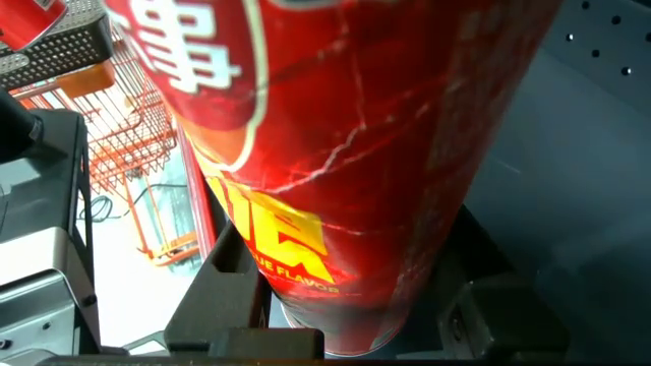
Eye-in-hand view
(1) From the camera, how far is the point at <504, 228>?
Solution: 205 millimetres.
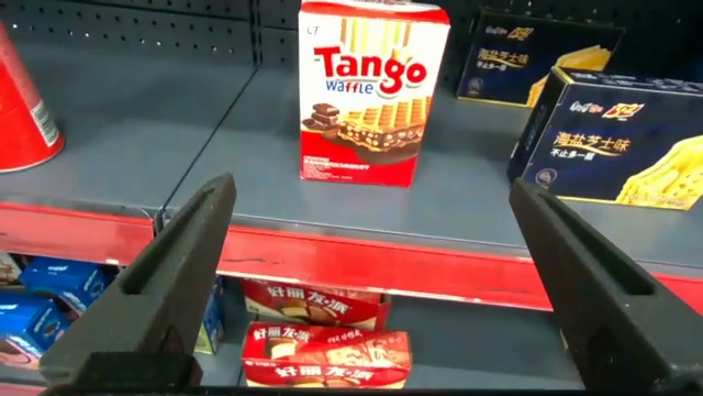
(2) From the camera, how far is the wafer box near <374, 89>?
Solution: 253 millimetres.
